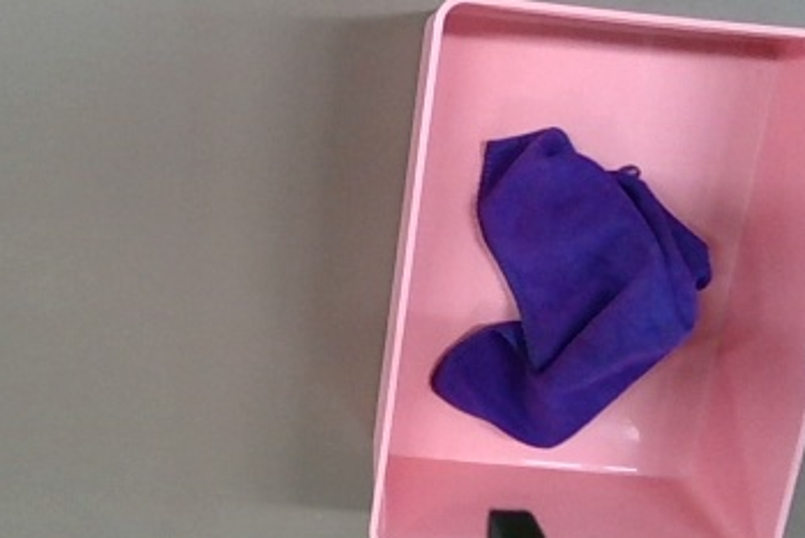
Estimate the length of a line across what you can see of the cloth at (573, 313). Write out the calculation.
Real size ~ 19.1 cm
Opposite edges: (543, 447), (607, 171)
Size in pixels = sqrt((607 - 543)**2 + (447 - 171)**2) = 283 px
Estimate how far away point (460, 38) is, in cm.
55.3
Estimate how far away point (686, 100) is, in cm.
56.1
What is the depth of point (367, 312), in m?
0.60
